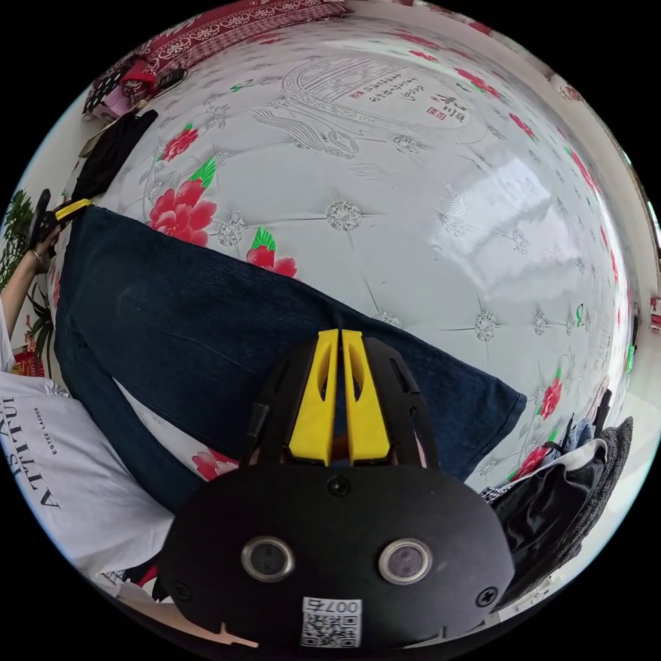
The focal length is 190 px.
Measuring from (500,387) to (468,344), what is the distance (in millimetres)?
90

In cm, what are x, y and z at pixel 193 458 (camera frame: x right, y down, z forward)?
(-25.6, 22.2, 25.7)

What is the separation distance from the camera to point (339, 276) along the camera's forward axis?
21.5 cm

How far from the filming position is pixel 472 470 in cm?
24.5

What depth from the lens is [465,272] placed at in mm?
208

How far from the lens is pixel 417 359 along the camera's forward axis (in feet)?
0.695

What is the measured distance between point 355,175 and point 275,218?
0.118 meters

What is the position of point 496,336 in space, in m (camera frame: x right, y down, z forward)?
(0.235, -0.002, 0.218)

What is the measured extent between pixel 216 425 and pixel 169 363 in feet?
0.375

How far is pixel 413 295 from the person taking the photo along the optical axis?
0.215 meters

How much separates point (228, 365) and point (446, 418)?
29.6cm

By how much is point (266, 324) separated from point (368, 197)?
20.0 centimetres

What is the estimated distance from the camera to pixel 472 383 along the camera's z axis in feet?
0.698

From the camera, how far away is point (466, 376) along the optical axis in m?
0.212

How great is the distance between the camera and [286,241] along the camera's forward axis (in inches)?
8.29

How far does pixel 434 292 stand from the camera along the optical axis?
0.213 m

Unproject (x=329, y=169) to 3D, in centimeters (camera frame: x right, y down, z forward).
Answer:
(-0.4, -22.1, 19.6)

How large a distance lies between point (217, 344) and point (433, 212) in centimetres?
32.4
